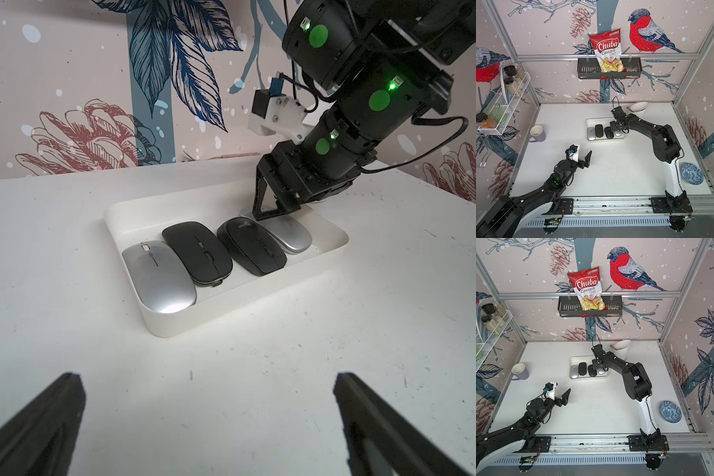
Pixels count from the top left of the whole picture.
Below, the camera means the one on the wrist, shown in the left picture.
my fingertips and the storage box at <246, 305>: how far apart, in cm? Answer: 19.8cm
